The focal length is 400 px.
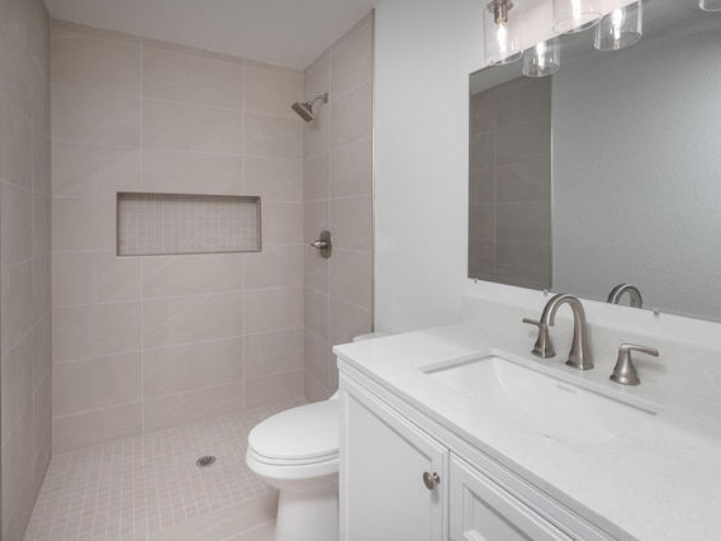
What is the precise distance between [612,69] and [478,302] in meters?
0.76

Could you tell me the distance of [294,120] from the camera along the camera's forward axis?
263 centimetres

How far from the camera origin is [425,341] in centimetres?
126

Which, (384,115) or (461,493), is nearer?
(461,493)

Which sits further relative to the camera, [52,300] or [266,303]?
[266,303]

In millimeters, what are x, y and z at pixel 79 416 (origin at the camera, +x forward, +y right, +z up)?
(2127, -1530, -792)

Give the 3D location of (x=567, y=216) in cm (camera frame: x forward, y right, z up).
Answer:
(117, 59, 16)

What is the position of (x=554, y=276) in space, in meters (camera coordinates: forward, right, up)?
(1.20, 0.57, -0.02)

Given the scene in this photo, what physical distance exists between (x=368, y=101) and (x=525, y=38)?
0.90m

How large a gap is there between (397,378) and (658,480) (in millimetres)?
509

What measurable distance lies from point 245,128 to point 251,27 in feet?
1.86

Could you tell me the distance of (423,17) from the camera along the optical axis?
1.63 meters

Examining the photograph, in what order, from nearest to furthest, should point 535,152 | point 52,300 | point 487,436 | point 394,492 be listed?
point 487,436 → point 394,492 → point 535,152 → point 52,300

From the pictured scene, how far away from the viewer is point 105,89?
2084 mm

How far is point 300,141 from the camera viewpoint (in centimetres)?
267

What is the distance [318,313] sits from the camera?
2.55 meters

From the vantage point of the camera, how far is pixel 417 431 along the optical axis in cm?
88

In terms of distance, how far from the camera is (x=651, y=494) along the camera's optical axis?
568mm

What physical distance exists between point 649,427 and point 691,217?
479 mm

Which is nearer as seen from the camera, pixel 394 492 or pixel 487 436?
pixel 487 436

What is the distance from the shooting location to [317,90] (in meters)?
2.49

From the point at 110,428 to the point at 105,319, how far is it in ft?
2.04

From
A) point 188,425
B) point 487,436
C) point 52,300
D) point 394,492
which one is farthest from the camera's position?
point 188,425
